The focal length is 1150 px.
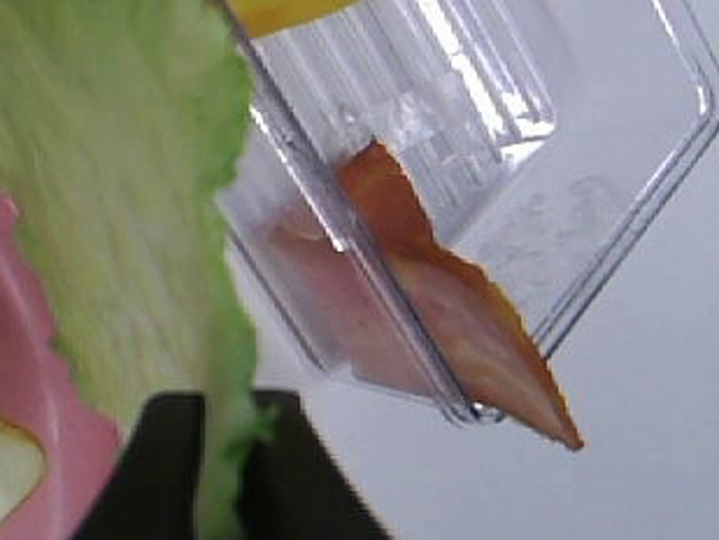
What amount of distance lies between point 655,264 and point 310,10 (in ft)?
0.708

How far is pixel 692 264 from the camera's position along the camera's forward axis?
40.3 centimetres

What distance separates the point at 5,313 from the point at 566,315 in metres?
0.131

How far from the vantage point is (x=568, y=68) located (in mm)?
361

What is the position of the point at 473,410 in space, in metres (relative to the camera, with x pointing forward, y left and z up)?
(0.255, -0.024, -0.030)

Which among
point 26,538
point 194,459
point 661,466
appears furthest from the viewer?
point 661,466

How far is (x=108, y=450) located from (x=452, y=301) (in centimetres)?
7.8

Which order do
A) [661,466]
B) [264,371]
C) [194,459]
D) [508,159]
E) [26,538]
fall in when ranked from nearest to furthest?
[194,459] < [26,538] < [264,371] < [508,159] < [661,466]

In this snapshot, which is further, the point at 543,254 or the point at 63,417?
the point at 543,254

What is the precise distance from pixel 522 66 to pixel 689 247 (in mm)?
97

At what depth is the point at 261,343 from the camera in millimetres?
285

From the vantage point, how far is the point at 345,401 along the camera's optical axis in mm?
300

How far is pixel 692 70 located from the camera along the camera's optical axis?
1.069 feet

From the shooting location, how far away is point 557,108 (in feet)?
1.174

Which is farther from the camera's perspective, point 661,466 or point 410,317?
point 661,466

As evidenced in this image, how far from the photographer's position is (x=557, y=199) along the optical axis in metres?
0.327

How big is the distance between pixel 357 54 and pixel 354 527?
0.226 meters

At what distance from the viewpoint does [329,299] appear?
0.264 meters

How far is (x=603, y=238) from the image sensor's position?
29.9 centimetres

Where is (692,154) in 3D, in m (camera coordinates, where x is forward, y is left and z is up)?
(0.316, -0.087, 0.031)

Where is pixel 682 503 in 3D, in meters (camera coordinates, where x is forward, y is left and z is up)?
(0.393, -0.101, -0.073)

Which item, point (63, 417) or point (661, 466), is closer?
point (63, 417)

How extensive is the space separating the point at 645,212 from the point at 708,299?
0.118m
